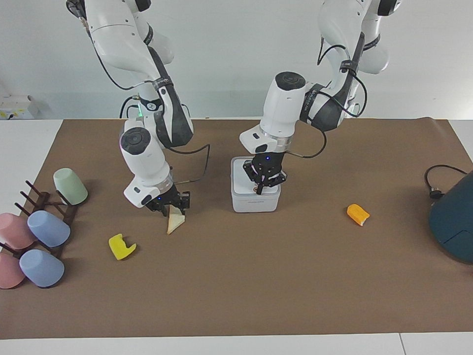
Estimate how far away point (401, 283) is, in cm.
86.6
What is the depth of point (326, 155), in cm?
114.2
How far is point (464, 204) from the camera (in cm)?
81.8
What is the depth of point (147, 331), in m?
0.783
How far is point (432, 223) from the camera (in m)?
0.960
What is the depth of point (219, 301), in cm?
83.0
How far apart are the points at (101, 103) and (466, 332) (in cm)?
208.9
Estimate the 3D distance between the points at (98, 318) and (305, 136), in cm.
91.3
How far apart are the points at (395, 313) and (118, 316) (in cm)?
74.2
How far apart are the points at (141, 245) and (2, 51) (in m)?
1.504
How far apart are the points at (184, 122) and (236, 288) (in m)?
0.478
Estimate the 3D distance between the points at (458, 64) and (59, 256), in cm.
223.2
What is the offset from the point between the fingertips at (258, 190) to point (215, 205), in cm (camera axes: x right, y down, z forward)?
-14.2, 5.4, 10.2
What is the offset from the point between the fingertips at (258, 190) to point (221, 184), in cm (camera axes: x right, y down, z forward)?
-12.4, -1.6, 15.2
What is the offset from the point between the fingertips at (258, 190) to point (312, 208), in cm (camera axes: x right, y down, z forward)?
18.1, 6.5, 10.4
